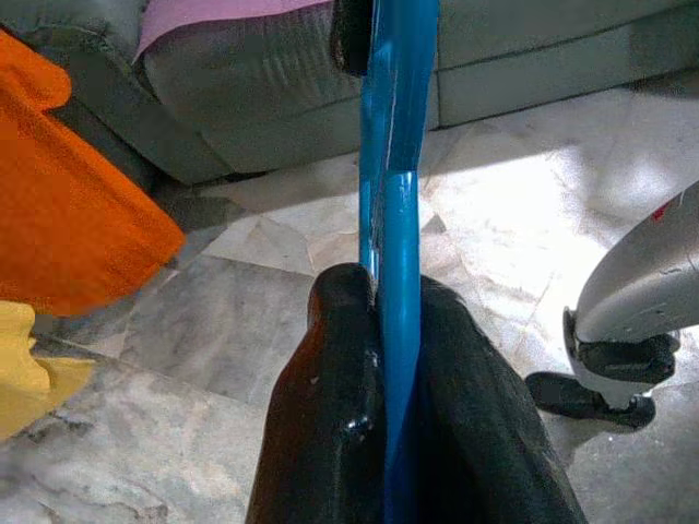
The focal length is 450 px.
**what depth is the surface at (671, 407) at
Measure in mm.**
The distance from the camera to the surface at (671, 407) is 662 mm.

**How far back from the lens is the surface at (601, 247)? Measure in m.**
The depth of the surface at (601, 247) is 0.851 m.

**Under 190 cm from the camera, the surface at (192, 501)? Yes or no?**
yes

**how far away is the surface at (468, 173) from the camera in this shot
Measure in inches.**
The surface at (468, 173) is at a depth of 40.2 in.

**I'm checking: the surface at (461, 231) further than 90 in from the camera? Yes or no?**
no

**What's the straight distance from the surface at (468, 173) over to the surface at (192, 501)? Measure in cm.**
Taking depth into account, the surface at (468, 173) and the surface at (192, 501) are 86.5 cm apart.

